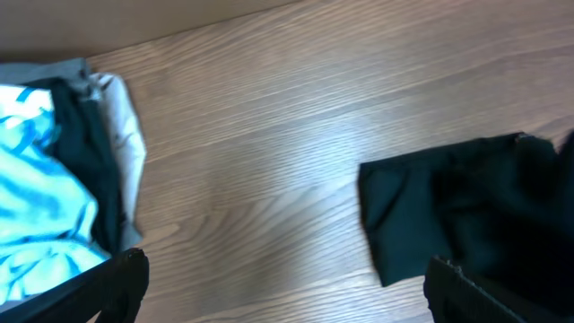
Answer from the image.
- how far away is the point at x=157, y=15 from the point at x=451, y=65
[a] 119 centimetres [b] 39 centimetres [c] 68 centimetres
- b
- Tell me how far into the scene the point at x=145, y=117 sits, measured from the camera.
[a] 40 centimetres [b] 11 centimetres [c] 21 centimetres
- a
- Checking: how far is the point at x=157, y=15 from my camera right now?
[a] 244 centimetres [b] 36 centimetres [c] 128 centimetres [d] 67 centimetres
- b
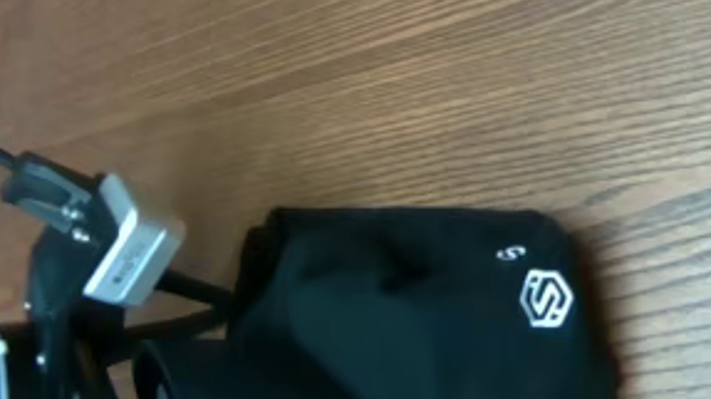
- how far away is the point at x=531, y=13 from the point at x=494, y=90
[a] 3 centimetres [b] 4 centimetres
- b
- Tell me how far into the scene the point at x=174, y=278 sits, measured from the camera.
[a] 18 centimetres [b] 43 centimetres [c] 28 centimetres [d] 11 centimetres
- b
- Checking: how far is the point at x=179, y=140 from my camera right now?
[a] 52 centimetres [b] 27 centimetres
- a
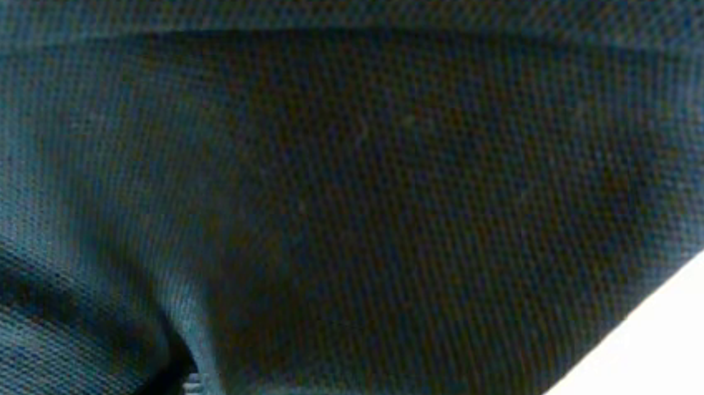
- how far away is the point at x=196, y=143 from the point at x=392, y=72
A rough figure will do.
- 3 centimetres
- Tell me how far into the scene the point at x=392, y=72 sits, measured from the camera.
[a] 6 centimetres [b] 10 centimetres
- a
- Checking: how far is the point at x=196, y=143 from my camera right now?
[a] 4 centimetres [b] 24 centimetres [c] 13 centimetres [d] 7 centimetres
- d
